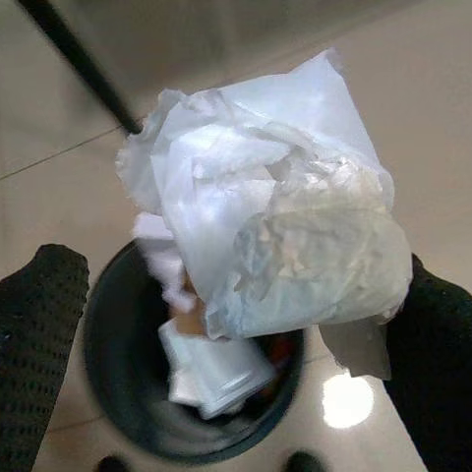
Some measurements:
- true width of the white tissue wad at column 265, row 177 (mm): 46
- the white tissue wad at column 265, row 177 distance from lens (mm): 77
